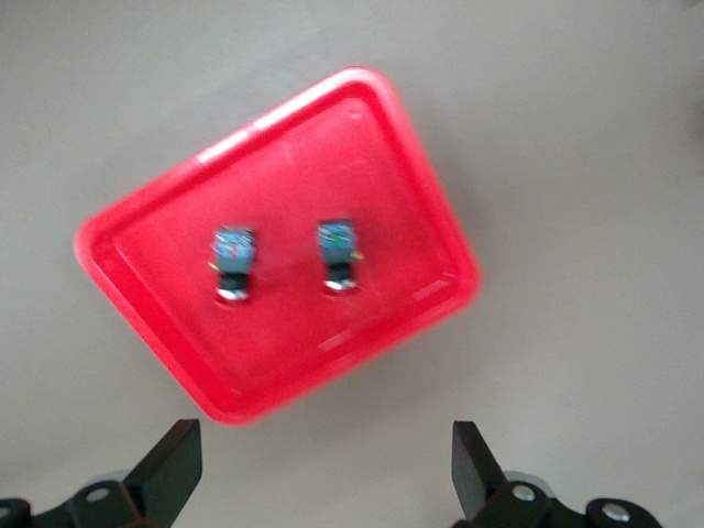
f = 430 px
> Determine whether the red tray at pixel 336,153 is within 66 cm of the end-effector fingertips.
yes
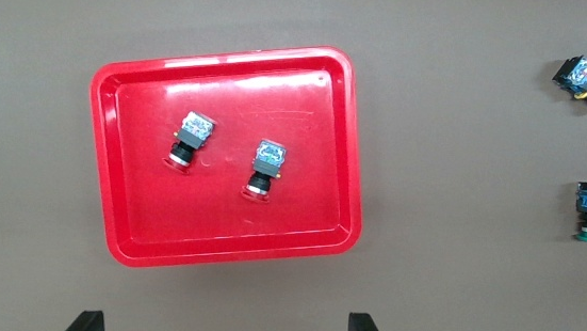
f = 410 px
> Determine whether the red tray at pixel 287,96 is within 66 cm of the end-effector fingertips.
yes
